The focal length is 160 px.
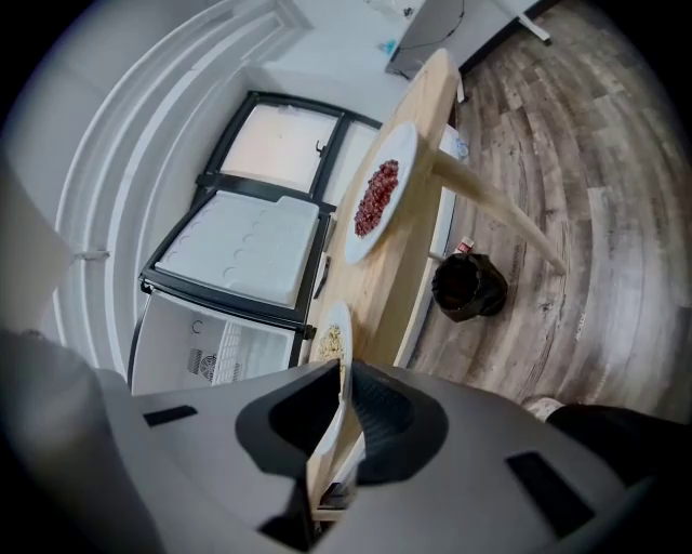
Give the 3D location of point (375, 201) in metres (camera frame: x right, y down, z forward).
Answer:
(0.028, -0.074, 0.142)

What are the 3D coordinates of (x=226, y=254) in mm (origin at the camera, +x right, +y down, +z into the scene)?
(-305, -66, 362)

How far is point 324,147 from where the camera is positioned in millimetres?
1011

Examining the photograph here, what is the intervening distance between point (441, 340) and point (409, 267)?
35.80 inches

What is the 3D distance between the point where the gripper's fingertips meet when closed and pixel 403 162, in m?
0.162

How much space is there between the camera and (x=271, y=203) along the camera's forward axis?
486 millimetres

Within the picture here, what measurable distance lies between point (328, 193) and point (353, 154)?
398 millimetres

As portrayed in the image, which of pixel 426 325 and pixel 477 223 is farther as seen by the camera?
pixel 426 325

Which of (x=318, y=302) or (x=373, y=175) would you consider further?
(x=318, y=302)

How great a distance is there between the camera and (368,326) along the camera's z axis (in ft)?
0.413

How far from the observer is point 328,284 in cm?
37.2

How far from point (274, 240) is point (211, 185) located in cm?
100.2

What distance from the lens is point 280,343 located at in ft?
1.730

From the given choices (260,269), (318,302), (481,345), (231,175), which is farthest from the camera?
(231,175)

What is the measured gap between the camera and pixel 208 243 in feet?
1.163

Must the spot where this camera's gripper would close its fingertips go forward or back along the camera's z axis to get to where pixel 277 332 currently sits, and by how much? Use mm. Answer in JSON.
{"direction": "forward", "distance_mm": 267}

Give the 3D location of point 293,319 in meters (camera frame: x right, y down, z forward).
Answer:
(-0.114, 0.085, 0.341)

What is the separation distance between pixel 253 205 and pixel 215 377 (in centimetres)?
51.4

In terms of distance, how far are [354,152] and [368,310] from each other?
138.9 centimetres

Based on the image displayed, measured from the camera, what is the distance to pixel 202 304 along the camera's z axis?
1.054 feet

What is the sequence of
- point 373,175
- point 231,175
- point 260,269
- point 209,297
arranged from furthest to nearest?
point 231,175, point 260,269, point 209,297, point 373,175

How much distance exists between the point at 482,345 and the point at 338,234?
0.775 meters

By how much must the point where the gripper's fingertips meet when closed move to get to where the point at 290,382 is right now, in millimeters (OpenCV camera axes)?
(-20, -3, -36)

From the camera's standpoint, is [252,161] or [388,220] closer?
[388,220]

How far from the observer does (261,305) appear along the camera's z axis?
32.7cm

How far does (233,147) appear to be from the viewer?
86.0 cm

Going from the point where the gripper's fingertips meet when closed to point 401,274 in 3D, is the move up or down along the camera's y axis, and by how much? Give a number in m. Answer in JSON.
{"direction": "up", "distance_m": 0.058}
